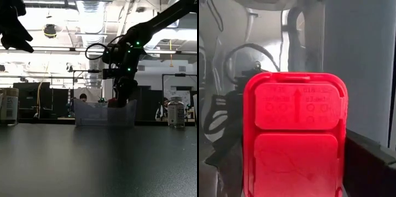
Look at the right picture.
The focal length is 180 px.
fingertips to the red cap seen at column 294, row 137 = 1.4 in
